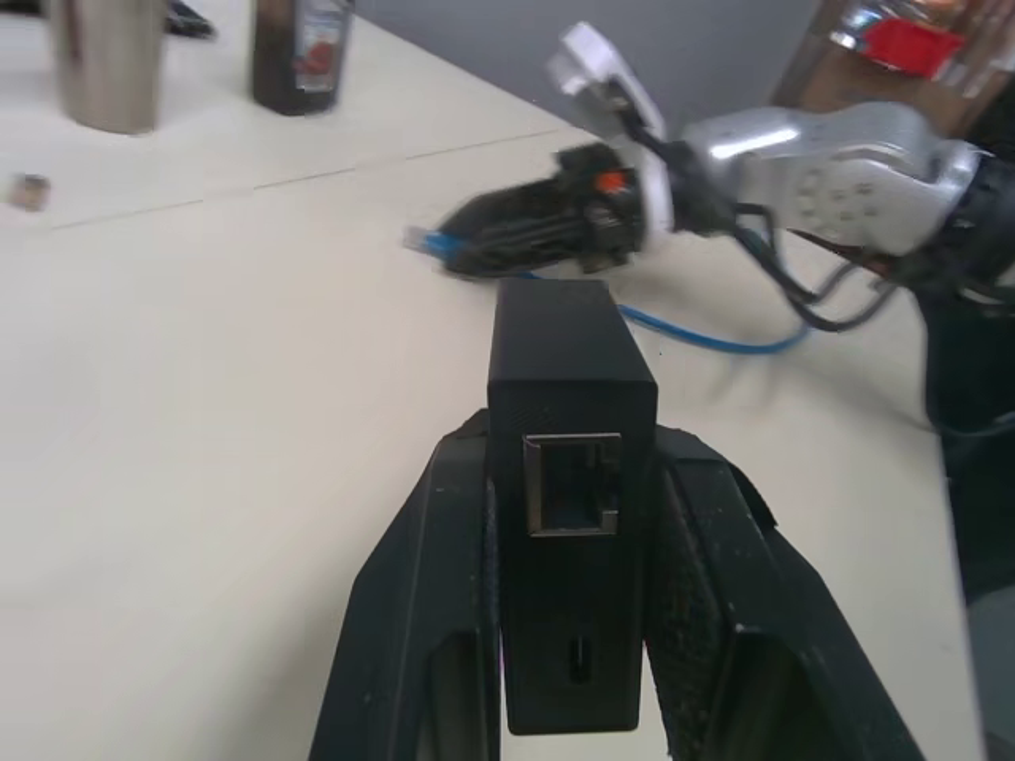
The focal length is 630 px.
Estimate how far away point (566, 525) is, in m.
0.074
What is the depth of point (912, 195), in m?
0.291
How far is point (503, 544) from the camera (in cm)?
7.6
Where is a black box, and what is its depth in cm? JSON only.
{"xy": [570, 478], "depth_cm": 7.3}
